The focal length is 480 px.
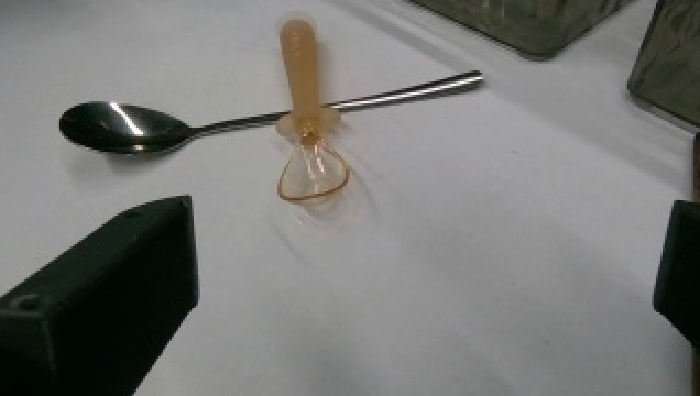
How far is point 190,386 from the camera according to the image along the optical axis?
5.73 inches

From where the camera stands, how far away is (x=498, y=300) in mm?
148

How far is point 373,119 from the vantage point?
210 millimetres

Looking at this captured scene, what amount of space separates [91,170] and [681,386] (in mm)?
230

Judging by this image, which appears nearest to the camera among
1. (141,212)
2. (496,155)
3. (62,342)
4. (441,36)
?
(62,342)

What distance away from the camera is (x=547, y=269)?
15.2 centimetres

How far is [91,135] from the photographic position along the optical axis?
20.3 cm

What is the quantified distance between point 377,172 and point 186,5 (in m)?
0.20

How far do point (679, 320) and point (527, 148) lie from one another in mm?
115

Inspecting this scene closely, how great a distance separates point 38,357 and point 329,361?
97 millimetres

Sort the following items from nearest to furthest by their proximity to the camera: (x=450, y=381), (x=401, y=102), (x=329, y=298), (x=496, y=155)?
(x=450, y=381) → (x=329, y=298) → (x=496, y=155) → (x=401, y=102)

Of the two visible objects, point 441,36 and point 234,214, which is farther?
point 441,36

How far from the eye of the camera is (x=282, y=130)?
211 mm

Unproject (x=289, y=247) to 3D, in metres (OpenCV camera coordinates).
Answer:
(-0.021, 0.017, 0.173)

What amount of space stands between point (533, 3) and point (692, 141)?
0.283ft

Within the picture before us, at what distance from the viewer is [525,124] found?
0.20m

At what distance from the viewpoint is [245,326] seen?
0.510 ft

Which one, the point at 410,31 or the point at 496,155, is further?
the point at 410,31

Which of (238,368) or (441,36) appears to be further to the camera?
(441,36)

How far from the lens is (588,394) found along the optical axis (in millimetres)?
127

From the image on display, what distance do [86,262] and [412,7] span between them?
24.2 cm

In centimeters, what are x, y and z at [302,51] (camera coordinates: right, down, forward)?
(-2.3, -7.3, 23.6)

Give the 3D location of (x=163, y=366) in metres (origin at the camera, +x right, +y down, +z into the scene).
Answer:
(-0.056, 0.051, 0.151)
